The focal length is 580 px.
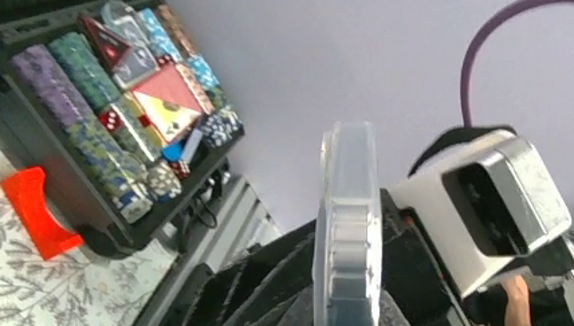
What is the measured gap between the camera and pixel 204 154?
71.0cm

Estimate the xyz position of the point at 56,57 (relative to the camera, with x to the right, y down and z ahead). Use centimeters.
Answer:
(-20.5, -9.4, 56.1)

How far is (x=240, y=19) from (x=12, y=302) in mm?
465

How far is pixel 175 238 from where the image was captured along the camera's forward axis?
0.68 meters

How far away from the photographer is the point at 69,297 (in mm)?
517

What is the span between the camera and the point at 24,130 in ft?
1.71

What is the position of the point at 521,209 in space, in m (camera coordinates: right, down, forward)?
(0.094, 0.018, 0.221)

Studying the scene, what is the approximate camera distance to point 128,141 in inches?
22.64

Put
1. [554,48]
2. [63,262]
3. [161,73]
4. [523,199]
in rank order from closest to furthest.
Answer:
1. [523,199]
2. [63,262]
3. [161,73]
4. [554,48]

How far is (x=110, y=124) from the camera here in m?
0.56

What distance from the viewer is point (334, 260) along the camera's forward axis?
9.7cm

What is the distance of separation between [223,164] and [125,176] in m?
0.20

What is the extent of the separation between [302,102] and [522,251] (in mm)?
614

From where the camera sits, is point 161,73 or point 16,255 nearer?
point 16,255

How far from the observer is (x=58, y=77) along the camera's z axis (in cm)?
53.0

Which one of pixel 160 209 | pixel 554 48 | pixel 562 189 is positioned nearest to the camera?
pixel 160 209

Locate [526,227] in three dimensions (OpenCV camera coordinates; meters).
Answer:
(0.096, 0.025, 0.220)

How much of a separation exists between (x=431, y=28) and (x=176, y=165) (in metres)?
0.36

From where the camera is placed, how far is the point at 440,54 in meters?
0.75

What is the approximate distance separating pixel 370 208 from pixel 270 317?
13.5 cm

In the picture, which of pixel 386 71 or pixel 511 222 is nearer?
pixel 511 222

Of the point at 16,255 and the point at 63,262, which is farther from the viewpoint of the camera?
the point at 63,262

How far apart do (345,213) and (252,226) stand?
747 millimetres
